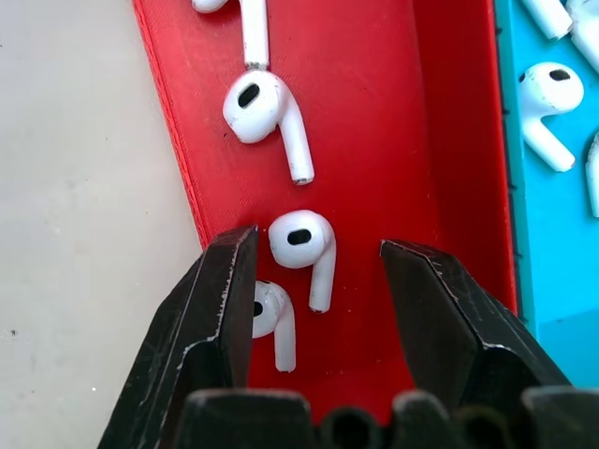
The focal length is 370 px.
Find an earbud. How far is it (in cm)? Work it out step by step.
Pixel: (300, 236)
Edge pixels: (276, 261), (335, 261)
Size in pixels = 335 − 276 = 59 px
Physical size ≈ 1.8 cm
Depth = focal length × physical size / size in pixels = 370 × 1.8 / 59 = 11.3 cm
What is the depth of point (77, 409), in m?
0.117
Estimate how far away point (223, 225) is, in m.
0.110
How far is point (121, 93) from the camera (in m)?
0.105
